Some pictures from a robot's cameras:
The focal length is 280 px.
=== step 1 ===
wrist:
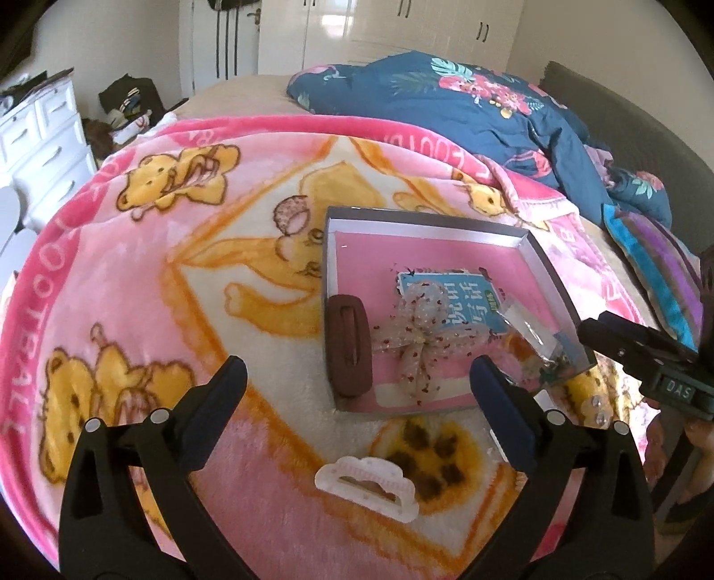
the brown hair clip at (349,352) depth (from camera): 21.0 centimetres
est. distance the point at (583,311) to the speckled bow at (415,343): 31.0 centimetres
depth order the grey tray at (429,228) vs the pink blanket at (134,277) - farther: the grey tray
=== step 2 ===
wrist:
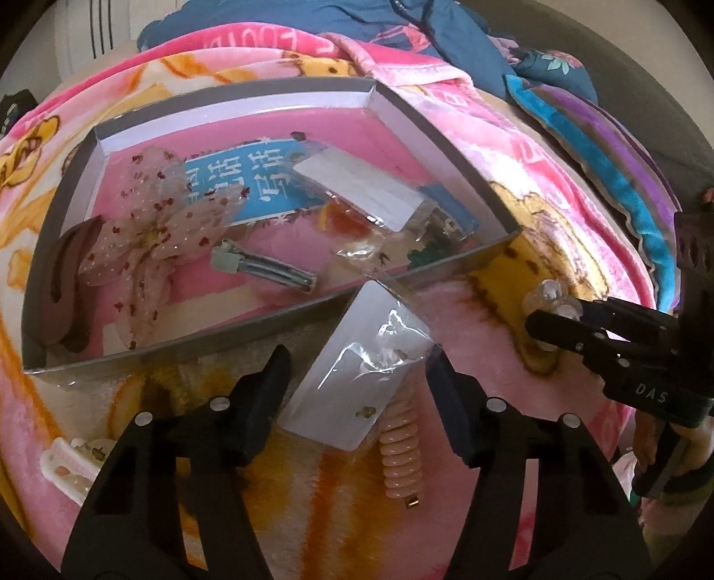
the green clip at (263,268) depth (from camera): 11.1 centimetres
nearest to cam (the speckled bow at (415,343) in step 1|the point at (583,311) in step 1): the speckled bow at (415,343) in step 1
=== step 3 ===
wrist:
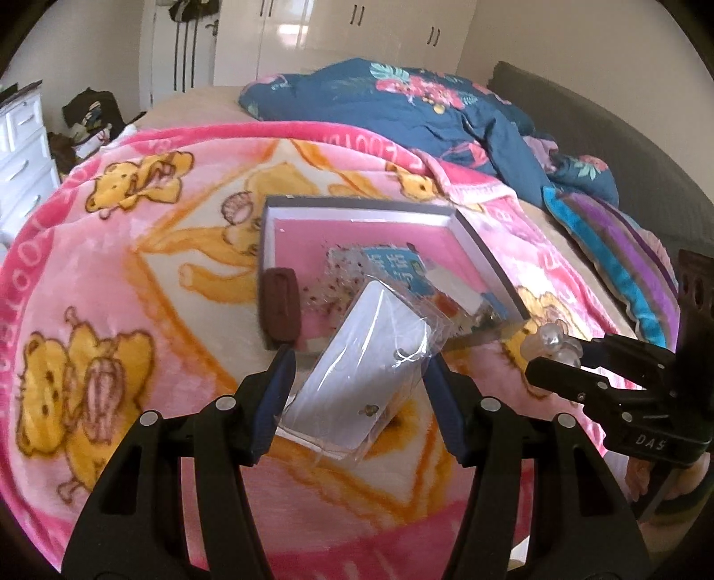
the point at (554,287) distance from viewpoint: 41.6 centimetres
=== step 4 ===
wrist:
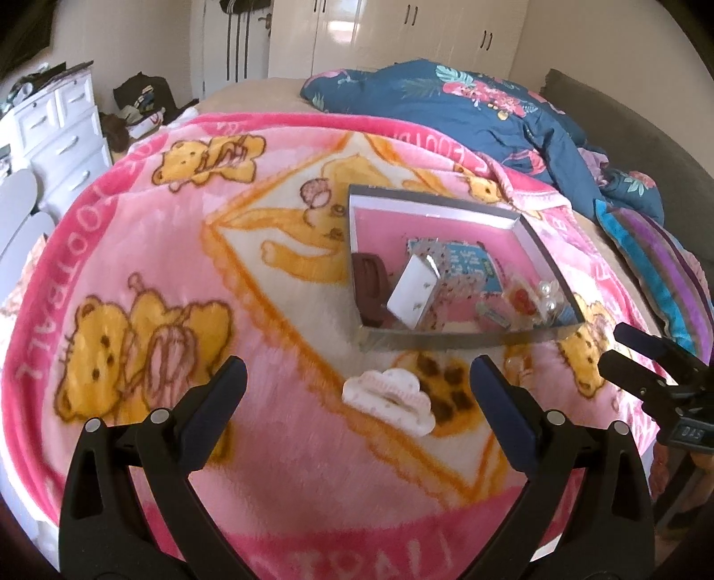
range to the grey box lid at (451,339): 23.9 centimetres
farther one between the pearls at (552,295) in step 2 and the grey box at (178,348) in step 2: the pearls
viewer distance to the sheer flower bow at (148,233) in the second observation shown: 11.0 centimetres
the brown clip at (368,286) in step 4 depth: 26.2 centimetres
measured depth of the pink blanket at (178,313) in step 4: 23.1 centimetres
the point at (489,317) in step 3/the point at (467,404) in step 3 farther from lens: the point at (489,317) in step 3
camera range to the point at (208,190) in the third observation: 37.5 centimetres
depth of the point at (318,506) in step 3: 15.3 centimetres
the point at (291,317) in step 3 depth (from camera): 23.9 centimetres
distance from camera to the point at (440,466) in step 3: 19.2 centimetres
